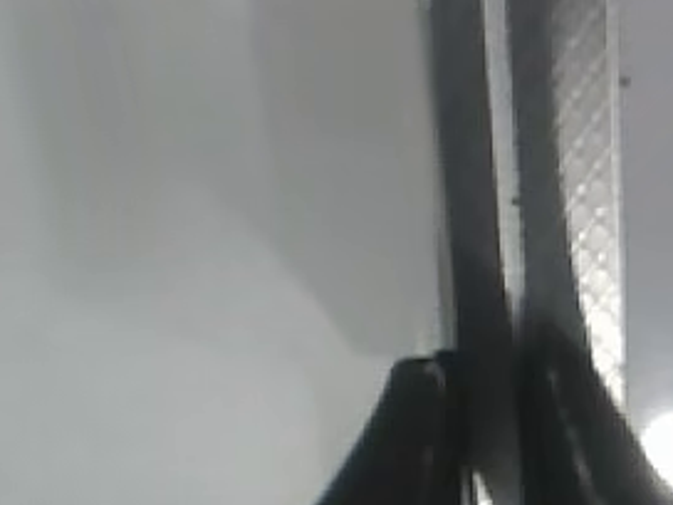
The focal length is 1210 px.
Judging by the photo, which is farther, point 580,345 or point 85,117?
point 85,117

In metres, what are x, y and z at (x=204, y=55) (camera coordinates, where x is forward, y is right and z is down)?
(0.177, -0.019, -0.028)

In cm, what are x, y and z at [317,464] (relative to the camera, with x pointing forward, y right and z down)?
(21.5, -0.3, 3.6)

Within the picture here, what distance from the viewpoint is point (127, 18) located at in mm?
174

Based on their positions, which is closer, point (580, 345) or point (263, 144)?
point (580, 345)

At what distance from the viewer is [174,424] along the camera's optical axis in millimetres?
210

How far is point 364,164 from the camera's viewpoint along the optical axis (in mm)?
186

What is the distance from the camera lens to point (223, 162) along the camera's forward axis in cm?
18.6

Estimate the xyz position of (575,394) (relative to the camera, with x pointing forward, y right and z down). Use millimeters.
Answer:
(106, 21, 12)

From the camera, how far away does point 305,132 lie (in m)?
0.18

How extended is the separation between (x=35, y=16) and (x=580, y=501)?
115mm

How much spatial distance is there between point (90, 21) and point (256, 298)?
5.1 cm

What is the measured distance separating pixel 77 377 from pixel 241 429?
2.8 cm

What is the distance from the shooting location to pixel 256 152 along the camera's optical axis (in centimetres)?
18.5

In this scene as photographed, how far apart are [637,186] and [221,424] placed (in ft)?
0.26

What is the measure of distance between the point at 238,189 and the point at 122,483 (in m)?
0.06

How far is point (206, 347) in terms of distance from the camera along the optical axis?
0.20 meters

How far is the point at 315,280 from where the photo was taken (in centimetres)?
19.7

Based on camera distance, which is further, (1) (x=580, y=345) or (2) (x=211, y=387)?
(2) (x=211, y=387)

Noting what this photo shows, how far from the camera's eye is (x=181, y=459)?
0.21 meters

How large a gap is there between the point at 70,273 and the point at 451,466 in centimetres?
10.9
